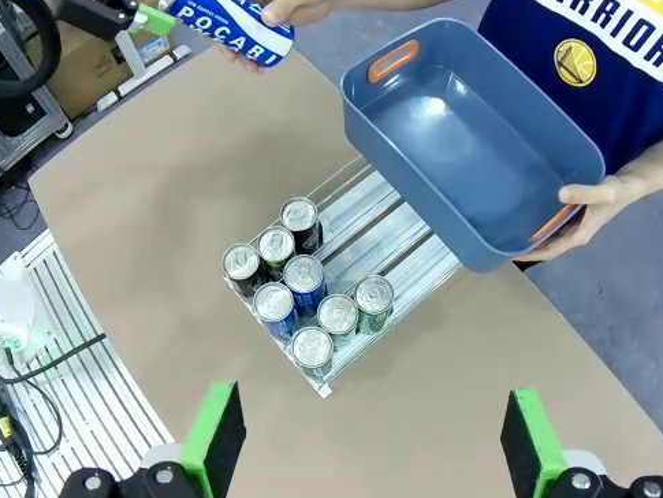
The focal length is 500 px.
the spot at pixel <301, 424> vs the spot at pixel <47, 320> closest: The spot at pixel <301, 424>.
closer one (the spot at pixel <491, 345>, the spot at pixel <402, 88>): The spot at pixel <402, 88>.
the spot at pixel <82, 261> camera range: 0.80 m.
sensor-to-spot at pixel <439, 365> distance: 0.72 m.
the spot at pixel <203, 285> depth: 0.78 m.
